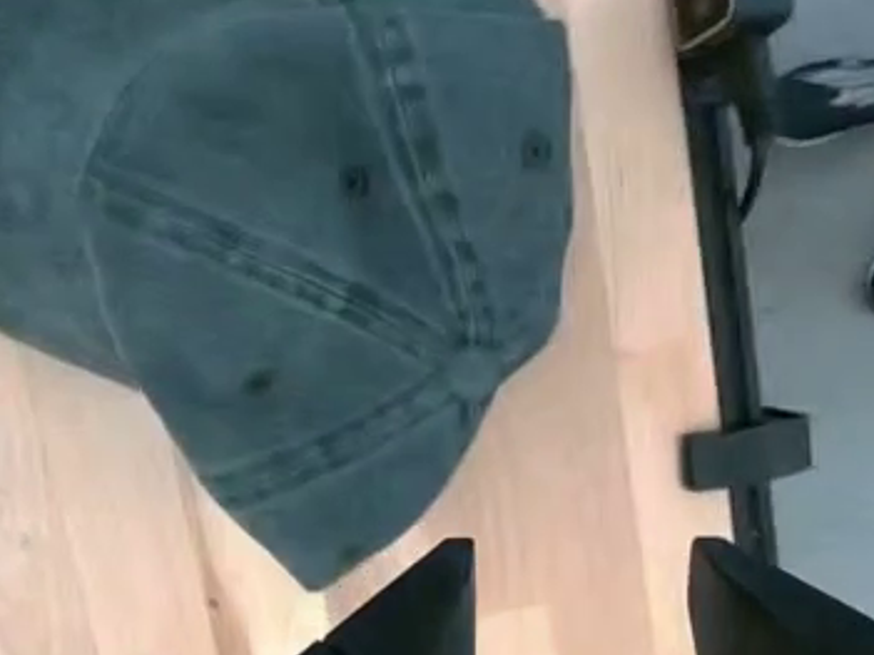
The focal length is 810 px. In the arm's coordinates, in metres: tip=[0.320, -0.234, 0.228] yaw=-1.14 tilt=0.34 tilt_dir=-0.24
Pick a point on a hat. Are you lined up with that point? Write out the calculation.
Hat: at (212, 168)
Where the gripper would land: (430, 440)
Gap right in the image ≈ -0.067 m
Gap up in the image ≈ 0.086 m
Image right, in the arm's axes = (cos(yaw), sin(yaw)) = (cos(-1.14), sin(-1.14)) = (0.418, -0.909)
Image up, in the arm's axes = (-sin(yaw), cos(yaw)) = (0.909, 0.418)
Move = gap right · image right + gap up · image up = -0.067 · (0.418, -0.909) + 0.086 · (0.909, 0.418) = (0.050, 0.097) m
New position = tip + move = (0.320, -0.234) + (0.050, 0.097) = (0.370, -0.137) m
Distance to move = √(0.050² + 0.097²) = 0.109 m
Lined up (within 0.02 m)? 0.109 ≥ 0.02, so no
